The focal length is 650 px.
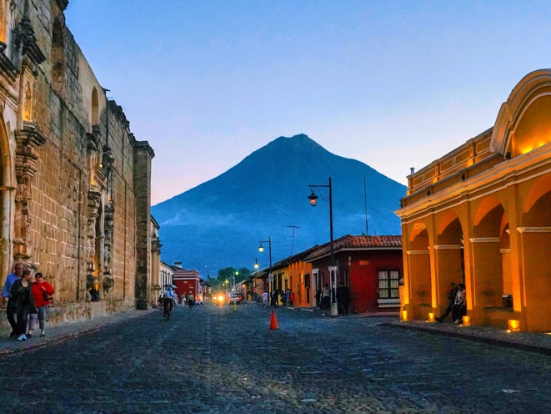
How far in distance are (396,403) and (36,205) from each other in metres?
14.4

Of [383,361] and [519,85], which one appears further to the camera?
[519,85]

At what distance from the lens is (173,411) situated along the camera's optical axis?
19.5ft

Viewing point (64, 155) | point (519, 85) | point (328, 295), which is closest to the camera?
point (519, 85)

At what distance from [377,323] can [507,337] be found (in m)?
9.32

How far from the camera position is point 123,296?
36.2 meters

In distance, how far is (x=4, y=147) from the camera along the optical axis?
1596 centimetres

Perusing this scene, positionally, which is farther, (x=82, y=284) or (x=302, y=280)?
(x=302, y=280)

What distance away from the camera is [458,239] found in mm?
20887

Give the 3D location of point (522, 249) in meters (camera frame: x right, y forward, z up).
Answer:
(5.80, 15.05, -1.01)

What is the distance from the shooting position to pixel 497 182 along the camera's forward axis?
16382 millimetres

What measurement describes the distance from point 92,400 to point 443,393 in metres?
3.61

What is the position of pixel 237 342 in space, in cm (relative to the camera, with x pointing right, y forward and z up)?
(-82, 1435, -299)

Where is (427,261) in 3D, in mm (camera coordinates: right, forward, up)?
(5453, 23118, -1963)

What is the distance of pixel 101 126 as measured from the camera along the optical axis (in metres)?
30.7

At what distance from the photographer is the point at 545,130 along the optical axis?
14.4m

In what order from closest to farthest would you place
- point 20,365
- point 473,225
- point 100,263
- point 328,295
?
point 20,365
point 473,225
point 100,263
point 328,295

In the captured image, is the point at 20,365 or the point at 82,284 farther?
the point at 82,284

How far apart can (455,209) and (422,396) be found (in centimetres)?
1344

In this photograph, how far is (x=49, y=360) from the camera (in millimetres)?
10234

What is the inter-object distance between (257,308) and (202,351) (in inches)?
1598

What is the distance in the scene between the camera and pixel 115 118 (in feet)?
117

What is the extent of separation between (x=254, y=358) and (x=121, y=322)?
44.6ft
